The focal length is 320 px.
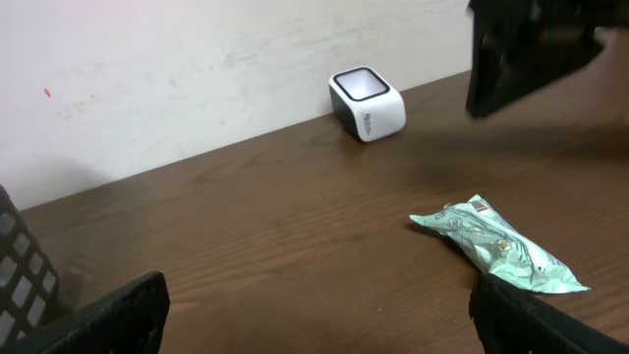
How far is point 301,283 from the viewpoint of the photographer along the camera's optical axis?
0.298 meters

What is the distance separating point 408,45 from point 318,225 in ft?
1.445

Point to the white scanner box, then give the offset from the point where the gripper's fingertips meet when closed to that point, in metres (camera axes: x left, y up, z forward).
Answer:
[368, 102], offset (-0.078, 0.146, 0.383)

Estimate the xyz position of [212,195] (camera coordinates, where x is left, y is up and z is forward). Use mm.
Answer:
(147, -25, 452)

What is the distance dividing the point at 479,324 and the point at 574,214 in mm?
300

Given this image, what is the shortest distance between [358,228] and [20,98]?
20.16 inches

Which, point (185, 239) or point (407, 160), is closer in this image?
point (185, 239)

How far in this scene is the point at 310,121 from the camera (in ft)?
2.007

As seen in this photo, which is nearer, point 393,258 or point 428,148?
point 393,258

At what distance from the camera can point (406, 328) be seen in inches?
9.66

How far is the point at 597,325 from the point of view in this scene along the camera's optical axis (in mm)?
223

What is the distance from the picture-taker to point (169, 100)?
0.521 m

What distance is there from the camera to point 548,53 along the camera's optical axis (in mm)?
183

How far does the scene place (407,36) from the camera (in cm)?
61.0

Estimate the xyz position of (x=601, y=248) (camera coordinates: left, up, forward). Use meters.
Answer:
(-0.248, -0.061, 0.274)

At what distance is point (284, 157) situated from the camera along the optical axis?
0.508 m

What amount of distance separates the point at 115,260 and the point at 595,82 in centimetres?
78.1

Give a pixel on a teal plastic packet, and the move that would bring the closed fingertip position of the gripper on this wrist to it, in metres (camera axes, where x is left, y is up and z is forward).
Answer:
[501,248], offset (-0.160, -0.027, 0.176)

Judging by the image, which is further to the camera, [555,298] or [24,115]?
[24,115]
